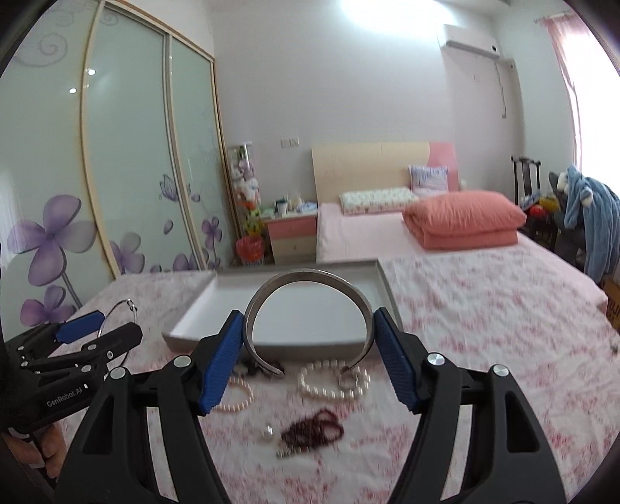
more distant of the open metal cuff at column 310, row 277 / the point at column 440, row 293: The point at column 440, row 293
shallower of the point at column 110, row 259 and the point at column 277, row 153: The point at column 110, row 259
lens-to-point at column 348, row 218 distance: 71.0 inches
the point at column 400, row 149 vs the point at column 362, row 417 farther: The point at column 400, row 149
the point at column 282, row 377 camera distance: 9.8 inches
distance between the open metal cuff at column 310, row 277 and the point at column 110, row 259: 44.3 inches
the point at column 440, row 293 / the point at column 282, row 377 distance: 10.9 inches
